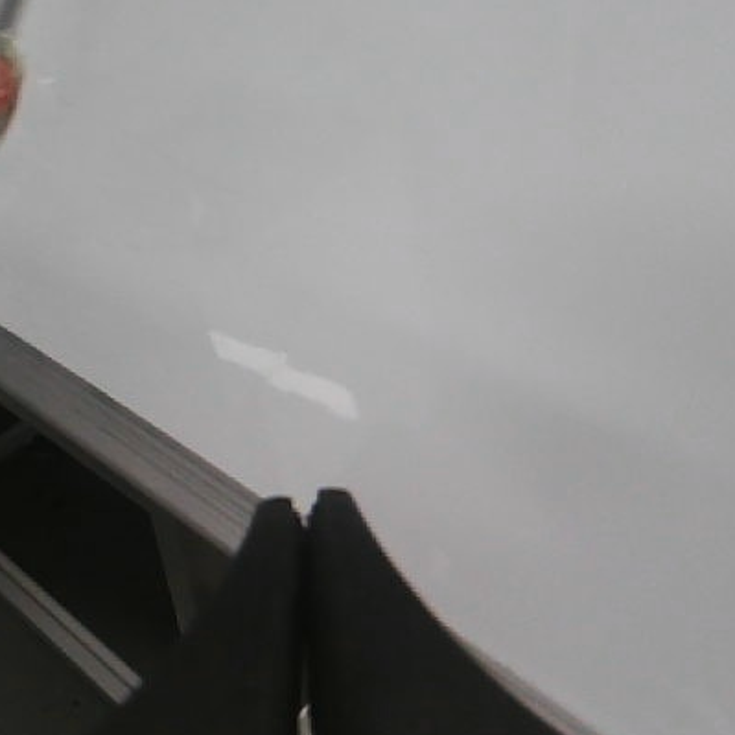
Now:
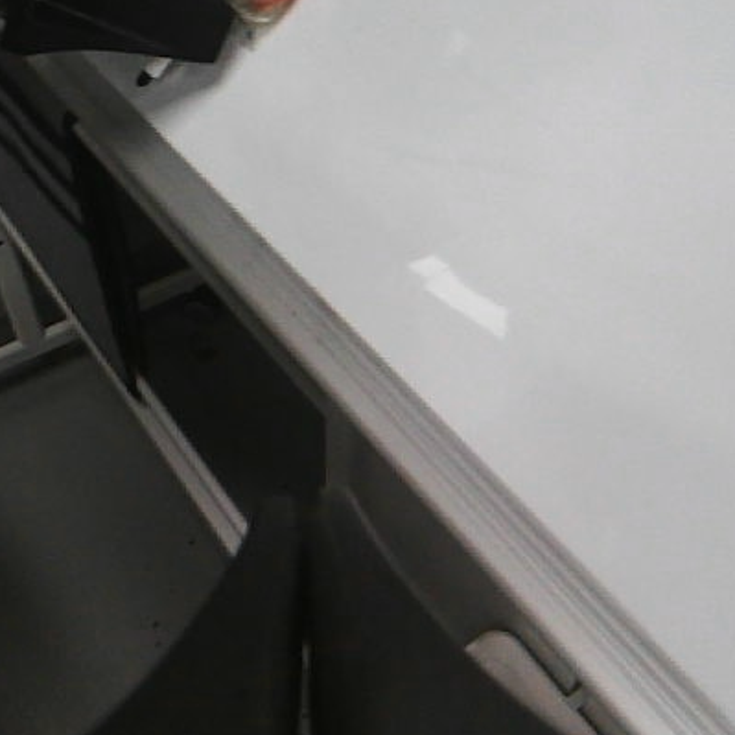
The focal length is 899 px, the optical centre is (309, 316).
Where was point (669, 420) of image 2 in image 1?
[384, 419]
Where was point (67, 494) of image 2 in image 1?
out of view
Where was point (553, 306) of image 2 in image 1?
[282, 350]
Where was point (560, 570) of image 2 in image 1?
hidden
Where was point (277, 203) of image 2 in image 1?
[44, 318]
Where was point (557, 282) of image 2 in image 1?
[281, 329]
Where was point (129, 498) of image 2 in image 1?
[2, 675]
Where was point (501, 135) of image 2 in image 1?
[216, 219]
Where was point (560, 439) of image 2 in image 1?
[309, 458]
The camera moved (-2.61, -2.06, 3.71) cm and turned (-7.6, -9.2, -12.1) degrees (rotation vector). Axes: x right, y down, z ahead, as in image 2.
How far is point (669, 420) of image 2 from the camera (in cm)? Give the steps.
Match in image 1: (384, 419)
Lens distortion: small
With the camera's turn undone = (384, 419) rotated by (7.6, 9.2, 12.1) degrees = (519, 330)
Parallax in x = 519 - 669 = -150 px
Pixels from centre = 519 - 309 = 210 px
Depth = (focal length * move right - pixels from centre * move ahead) / parallax = (899 * (-2.61) - 210 * 3.71) / (-150) = (-2346.39 - 779.1) / (-150) = -3125.49 / (-150) = 20.8 cm
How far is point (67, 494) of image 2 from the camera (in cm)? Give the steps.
Match in image 1: out of view, so can't triangulate
Estimated depth ~ 124.8 cm
